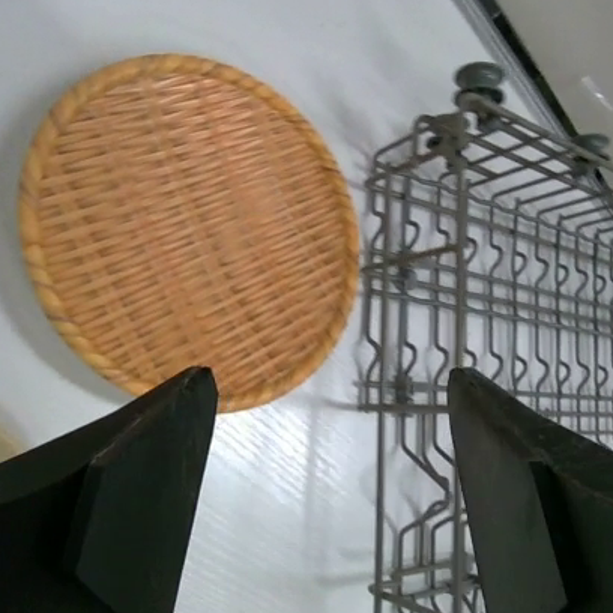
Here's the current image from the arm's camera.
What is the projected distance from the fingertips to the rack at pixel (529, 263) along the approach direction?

For the fingertips to be even with the rack at pixel (529, 263), the arm must advance 24.5 cm.

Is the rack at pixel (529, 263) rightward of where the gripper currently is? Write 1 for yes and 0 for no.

1

